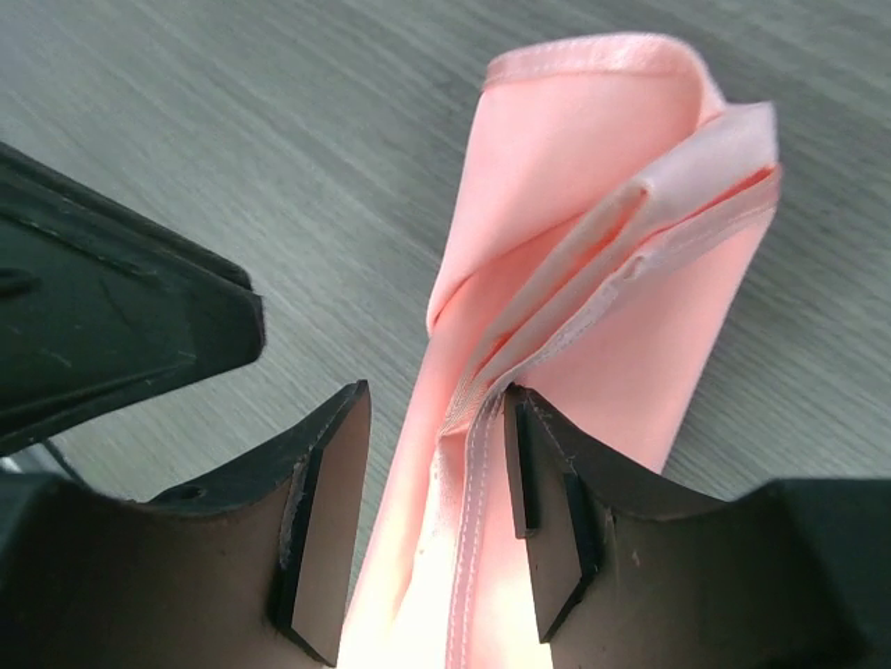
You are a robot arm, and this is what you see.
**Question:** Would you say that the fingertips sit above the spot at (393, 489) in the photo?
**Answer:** yes

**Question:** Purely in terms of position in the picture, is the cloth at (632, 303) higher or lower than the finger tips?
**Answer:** higher

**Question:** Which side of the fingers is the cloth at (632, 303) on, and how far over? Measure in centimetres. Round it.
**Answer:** right: 5

